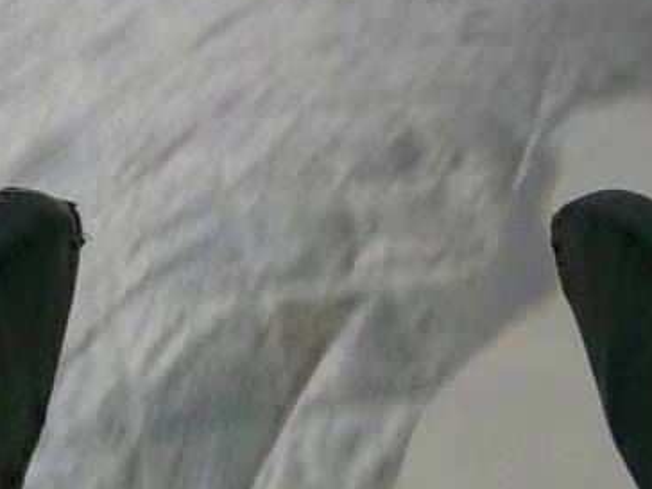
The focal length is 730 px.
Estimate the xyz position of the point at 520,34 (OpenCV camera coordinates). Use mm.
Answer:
(210, -227, 785)

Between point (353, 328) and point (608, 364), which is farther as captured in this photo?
point (353, 328)

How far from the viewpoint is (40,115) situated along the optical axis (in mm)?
608

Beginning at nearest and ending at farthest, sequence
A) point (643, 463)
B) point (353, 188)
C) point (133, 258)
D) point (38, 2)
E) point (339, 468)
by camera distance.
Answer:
point (643, 463), point (339, 468), point (133, 258), point (353, 188), point (38, 2)

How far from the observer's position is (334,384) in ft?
1.56

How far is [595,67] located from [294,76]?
1.034 feet

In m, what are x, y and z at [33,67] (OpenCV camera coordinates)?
(-0.277, -0.167, 0.655)

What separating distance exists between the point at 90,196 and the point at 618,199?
506 mm

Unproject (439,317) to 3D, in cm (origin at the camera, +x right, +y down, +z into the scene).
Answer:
(7.8, 5.0, 52.0)

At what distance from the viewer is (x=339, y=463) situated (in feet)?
1.45

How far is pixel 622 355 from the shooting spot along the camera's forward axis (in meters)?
0.09

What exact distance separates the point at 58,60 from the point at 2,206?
0.64 metres

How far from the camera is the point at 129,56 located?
2.238 ft

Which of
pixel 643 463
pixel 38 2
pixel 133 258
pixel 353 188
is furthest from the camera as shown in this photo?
pixel 38 2

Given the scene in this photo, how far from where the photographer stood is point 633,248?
0.288 feet

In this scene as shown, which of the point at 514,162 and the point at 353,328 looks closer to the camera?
the point at 353,328

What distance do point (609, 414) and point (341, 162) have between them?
525 millimetres

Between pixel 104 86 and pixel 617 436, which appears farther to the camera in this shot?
pixel 104 86

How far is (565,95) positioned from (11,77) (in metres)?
0.53

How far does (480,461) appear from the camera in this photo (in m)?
0.32

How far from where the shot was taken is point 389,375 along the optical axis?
48.5 cm

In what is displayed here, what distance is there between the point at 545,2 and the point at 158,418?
65.5 centimetres

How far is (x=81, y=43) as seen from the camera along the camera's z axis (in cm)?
68.8
